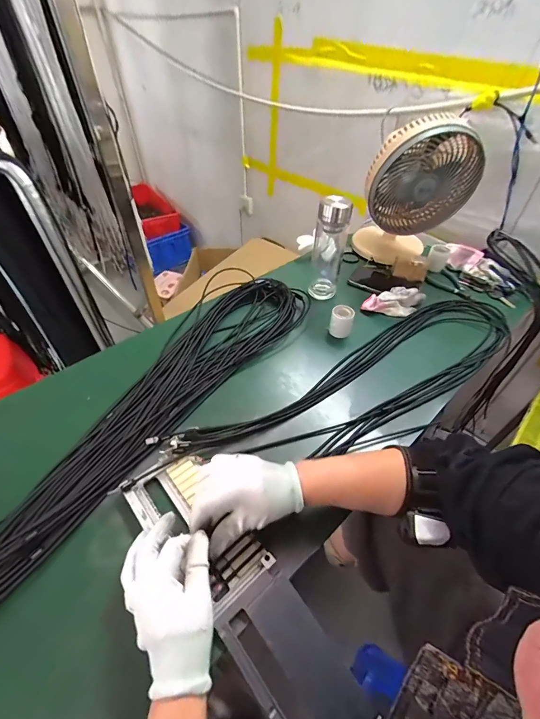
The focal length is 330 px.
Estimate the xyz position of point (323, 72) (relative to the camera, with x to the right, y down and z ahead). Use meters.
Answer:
(0.173, -0.938, 1.074)

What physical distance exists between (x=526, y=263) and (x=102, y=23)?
7.177 feet

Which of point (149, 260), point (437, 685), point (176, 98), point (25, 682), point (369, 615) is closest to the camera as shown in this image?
point (437, 685)

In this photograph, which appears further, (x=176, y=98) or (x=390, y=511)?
(x=176, y=98)

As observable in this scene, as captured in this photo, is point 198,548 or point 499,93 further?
point 499,93

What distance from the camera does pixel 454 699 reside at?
0.608ft

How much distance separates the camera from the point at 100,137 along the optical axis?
825 millimetres

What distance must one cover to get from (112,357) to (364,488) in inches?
20.40

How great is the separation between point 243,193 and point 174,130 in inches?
22.76

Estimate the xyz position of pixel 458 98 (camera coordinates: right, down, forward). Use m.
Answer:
(0.496, -0.691, 0.865)

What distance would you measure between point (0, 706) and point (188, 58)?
2.032m

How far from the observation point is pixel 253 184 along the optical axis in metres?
1.620

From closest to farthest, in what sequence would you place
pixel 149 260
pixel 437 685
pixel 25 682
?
1. pixel 437 685
2. pixel 25 682
3. pixel 149 260

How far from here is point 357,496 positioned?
0.394 metres

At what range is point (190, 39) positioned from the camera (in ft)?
4.592

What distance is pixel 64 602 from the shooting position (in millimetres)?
368

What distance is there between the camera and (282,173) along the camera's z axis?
137.3 cm

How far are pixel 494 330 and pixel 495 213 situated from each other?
0.463 metres

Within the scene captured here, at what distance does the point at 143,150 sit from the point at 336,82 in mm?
1448

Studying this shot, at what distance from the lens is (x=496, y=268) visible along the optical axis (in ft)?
2.597

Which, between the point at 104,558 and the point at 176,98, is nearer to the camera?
the point at 104,558

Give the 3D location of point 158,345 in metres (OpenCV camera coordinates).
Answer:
(-0.226, -0.029, 0.663)

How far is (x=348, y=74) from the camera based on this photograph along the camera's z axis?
3.303 feet
